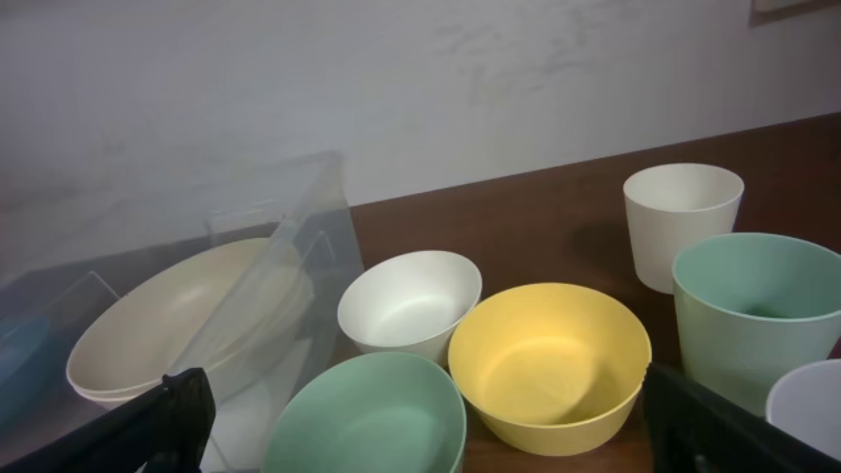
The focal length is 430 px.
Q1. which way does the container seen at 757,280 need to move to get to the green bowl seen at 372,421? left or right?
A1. left

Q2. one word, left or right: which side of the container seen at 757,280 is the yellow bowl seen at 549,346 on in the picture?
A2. left

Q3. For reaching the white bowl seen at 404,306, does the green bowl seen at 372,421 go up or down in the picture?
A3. up

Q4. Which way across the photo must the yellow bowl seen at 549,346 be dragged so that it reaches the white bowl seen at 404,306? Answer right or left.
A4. left

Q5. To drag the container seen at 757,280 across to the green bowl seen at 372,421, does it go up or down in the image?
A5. down

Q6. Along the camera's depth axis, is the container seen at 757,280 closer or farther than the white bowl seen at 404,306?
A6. closer

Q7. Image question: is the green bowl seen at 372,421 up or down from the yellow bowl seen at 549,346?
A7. down

